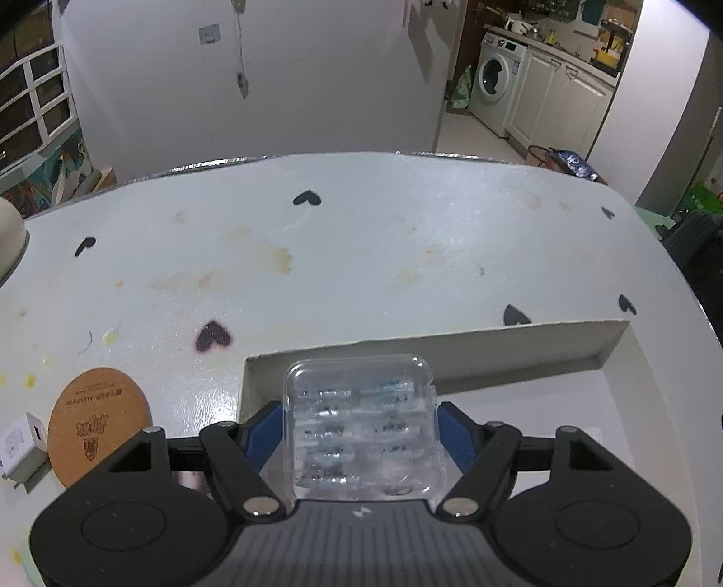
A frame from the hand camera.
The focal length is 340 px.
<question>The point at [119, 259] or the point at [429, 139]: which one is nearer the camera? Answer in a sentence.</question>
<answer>Of the point at [119, 259] and the point at [429, 139], the one in front from the camera's view is the point at [119, 259].</answer>
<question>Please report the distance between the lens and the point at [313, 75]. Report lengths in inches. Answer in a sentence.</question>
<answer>The point at [313, 75] is at a depth of 28.4 inches.</answer>
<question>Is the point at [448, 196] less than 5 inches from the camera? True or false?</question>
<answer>false</answer>
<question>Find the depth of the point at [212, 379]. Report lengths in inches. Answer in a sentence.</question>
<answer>The camera is separated from the point at [212, 379] by 8.2 inches.</answer>
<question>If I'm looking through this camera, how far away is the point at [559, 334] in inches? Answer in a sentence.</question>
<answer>Relative to the camera, the point at [559, 334] sits at a depth of 7.7 inches.</answer>
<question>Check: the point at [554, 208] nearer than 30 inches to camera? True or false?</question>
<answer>true</answer>
